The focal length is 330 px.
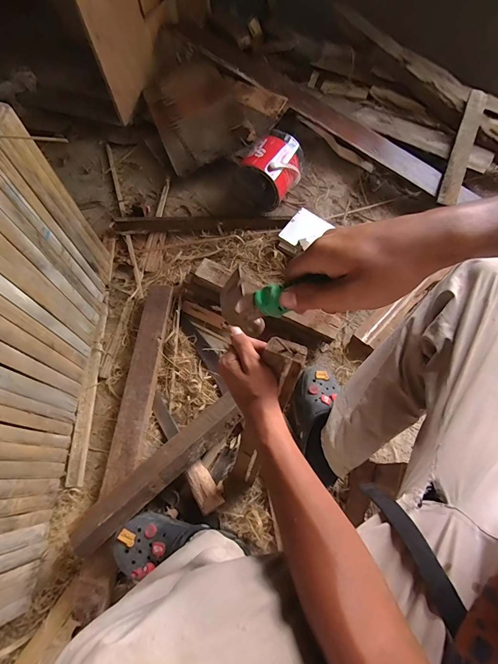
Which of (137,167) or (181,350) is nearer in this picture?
(181,350)

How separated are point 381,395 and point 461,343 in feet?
0.515

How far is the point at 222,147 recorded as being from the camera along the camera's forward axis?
1.027 metres

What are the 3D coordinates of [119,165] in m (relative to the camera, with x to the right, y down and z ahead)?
(-0.431, -0.556, 1.116)

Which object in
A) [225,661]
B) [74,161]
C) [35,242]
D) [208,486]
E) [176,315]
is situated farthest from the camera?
[74,161]

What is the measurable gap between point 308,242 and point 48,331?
64.4 centimetres

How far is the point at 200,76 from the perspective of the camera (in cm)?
113.0

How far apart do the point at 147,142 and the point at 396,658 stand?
132.7cm

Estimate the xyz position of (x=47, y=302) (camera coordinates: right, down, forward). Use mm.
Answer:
(-385, -57, 639)

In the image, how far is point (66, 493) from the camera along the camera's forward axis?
683 mm

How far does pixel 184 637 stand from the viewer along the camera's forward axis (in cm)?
25.4

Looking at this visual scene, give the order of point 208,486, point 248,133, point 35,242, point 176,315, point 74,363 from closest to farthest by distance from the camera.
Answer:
1. point 35,242
2. point 208,486
3. point 74,363
4. point 176,315
5. point 248,133

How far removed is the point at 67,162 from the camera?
3.709 feet

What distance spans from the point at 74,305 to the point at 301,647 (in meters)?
0.703

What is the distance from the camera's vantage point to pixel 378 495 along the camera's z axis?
16.65 inches

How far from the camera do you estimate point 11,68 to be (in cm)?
124.8

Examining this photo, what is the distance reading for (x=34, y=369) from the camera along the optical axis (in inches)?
24.05

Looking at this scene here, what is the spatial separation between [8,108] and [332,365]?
79.6cm

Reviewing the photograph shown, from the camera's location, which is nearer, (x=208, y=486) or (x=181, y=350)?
(x=208, y=486)

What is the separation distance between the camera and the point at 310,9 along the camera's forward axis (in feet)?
4.015

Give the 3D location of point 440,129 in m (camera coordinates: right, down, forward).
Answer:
(0.626, -0.661, 1.092)

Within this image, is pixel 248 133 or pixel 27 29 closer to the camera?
pixel 248 133

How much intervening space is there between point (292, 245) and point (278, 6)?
1140 millimetres
